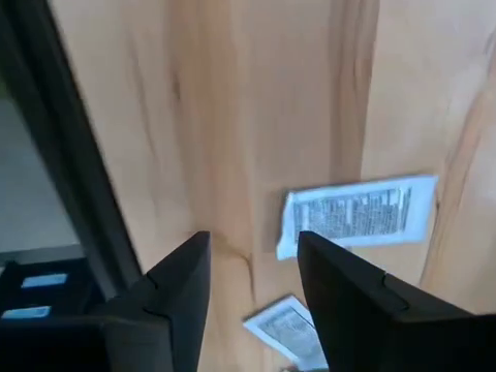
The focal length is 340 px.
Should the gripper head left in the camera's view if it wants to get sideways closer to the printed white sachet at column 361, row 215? No
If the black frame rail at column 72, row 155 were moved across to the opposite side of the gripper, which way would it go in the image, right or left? Right
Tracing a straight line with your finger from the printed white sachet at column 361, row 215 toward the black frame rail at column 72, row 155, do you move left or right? Left
